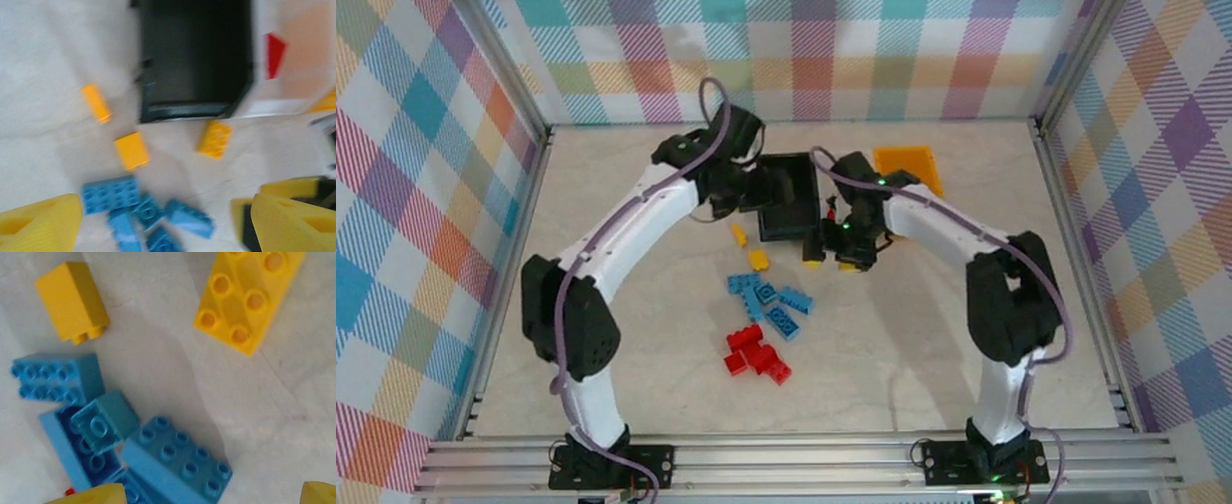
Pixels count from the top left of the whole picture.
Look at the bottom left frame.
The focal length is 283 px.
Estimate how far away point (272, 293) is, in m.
0.113
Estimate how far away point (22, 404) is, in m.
0.250
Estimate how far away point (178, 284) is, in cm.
14.9
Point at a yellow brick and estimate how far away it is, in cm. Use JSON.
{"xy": [249, 285], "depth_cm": 11.6}
